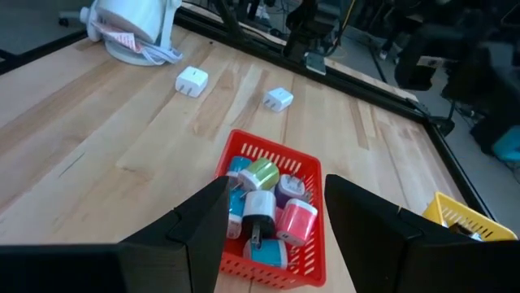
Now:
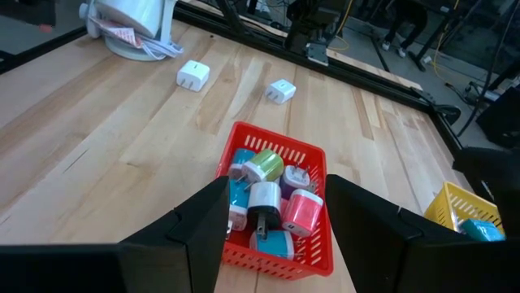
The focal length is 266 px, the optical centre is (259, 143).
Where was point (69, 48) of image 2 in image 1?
[69, 51]
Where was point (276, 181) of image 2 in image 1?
[271, 190]
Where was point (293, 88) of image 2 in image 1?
[291, 96]
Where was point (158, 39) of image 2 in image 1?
[158, 44]
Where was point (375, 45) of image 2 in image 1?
[373, 54]
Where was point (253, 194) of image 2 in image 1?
[249, 202]
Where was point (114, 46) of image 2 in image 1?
[114, 51]
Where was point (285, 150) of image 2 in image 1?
[281, 158]
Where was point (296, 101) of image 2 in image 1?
[293, 109]
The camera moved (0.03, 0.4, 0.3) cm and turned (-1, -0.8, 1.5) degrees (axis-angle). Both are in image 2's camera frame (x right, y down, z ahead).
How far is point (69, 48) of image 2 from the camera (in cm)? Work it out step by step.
In image 1: (69, 51)
Lens distortion: small
With the camera's turn undone = (69, 51) rotated by (1, 0.8, -1.5) degrees = (71, 52)
Disparity in y = 52 − 48 = 4 px, too small to triangulate
Depth ≈ 40.9 cm
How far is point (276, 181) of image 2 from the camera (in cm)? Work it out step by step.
In image 1: (271, 190)
Lens distortion: small
With the camera's turn undone = (271, 190) rotated by (1, 0.8, -1.5) degrees = (276, 185)
Disparity in y = 185 − 181 = 4 px, too small to triangulate
Depth ≈ 28.9 cm
